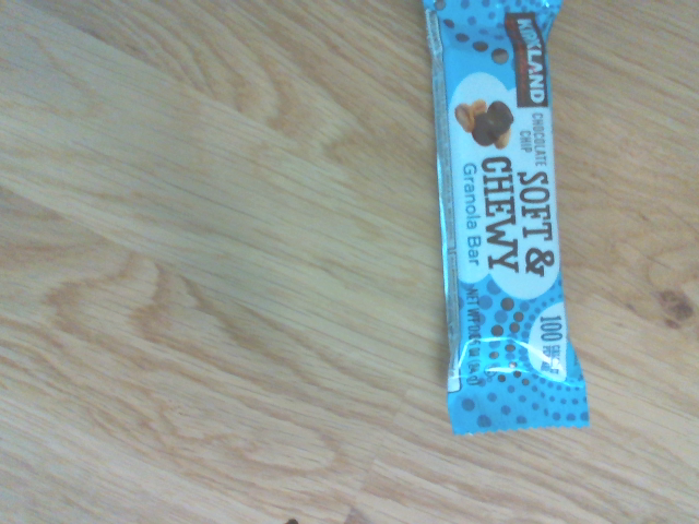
Q1. Locate the blue wrapper and estimate the distance from the camera (inches).
A1. 502,218, 7 inches

Q2. Checking: how far is pixel 429,257 from my camera right now? I need it in inches. Roughly is fine.
A2. 8

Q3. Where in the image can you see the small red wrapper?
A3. not found

Q4. i need the depth for pixel 543,228
I need it in inches. Roughly is fine.
A4. 7

